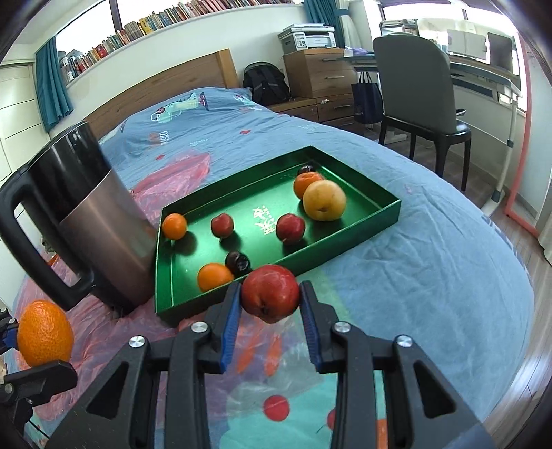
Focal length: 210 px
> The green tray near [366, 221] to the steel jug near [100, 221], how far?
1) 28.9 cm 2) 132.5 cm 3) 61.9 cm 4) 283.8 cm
1)
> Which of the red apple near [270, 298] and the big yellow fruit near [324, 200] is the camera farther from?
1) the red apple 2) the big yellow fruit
2)
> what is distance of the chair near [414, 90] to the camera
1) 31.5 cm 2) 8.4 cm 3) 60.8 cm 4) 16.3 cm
3)
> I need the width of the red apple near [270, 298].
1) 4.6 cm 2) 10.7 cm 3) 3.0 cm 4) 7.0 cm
3)
